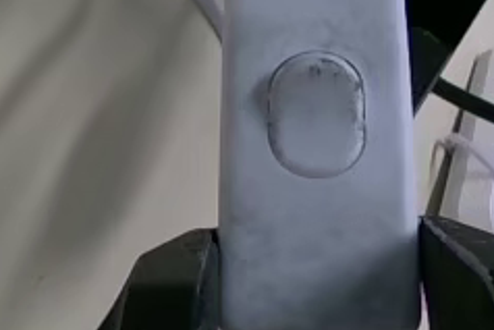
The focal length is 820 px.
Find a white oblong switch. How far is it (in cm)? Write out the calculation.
Pixel: (314, 156)
Opposite edges: (315, 52), (315, 177)
Apparent span = 177 − 52 = 125 px
Actual span ≈ 1.5 cm
Distance from the camera = focal length × actual span ÷ apparent span = 820 × 1.5 ÷ 125 = 9.8 cm
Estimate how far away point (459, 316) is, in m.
0.08
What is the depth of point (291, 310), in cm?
9.3
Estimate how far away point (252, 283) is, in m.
0.10
